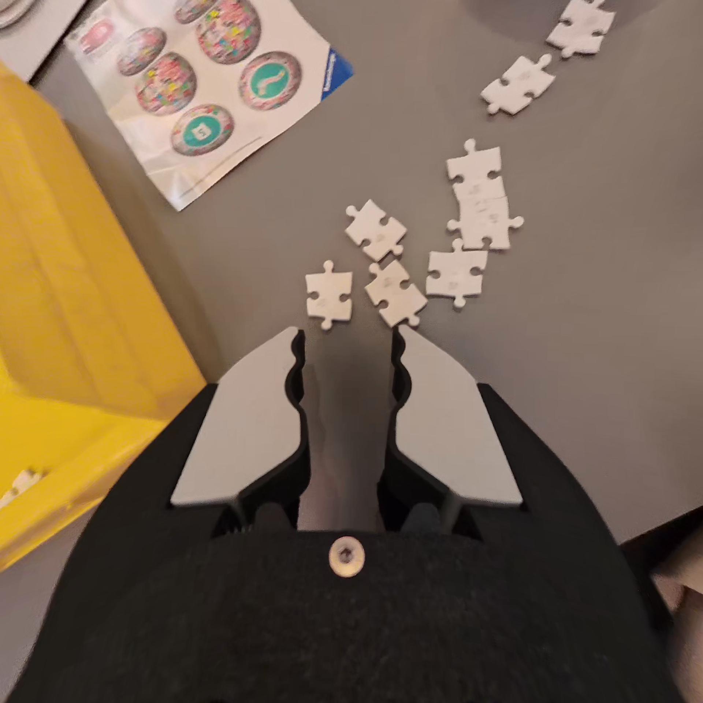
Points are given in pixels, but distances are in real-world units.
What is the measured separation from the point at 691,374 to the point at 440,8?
0.254 meters

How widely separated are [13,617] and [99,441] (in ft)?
0.533

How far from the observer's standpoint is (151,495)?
0.062 meters

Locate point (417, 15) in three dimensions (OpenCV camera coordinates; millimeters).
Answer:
(42, -215, 189)

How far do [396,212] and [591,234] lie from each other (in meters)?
0.102

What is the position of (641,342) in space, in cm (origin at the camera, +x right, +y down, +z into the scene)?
(14.0, -0.4, 14.2)

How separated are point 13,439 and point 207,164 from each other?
0.221 metres

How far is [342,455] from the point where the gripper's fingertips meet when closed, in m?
0.068

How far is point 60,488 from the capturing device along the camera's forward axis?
0.129 m

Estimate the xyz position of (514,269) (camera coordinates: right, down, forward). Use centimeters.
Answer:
(8.7, -4.4, 15.7)

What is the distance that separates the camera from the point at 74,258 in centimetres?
13.3

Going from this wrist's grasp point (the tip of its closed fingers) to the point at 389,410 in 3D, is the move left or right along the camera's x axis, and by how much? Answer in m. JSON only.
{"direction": "right", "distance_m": 0.021}

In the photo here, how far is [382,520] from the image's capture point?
0.152m

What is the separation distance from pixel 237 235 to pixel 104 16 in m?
0.237

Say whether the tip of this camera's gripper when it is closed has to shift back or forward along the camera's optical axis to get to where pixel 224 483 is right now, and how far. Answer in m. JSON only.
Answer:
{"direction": "back", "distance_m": 0.079}

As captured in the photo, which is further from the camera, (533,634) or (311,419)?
(311,419)

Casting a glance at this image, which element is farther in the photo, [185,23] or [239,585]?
[185,23]

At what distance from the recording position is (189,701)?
3.6 centimetres

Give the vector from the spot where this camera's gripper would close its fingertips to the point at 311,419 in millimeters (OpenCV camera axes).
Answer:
(-21, 48, 22)

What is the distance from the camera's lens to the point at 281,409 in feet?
0.271

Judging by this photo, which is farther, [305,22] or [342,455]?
[305,22]

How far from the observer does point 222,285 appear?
186 millimetres

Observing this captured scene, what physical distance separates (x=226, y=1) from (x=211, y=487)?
31.1 centimetres

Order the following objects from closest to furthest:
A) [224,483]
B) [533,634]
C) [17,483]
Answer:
[533,634] < [224,483] < [17,483]

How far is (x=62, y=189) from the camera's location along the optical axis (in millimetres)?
162

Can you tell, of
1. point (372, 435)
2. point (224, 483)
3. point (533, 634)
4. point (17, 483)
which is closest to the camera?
point (533, 634)

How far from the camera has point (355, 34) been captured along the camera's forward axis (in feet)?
0.639
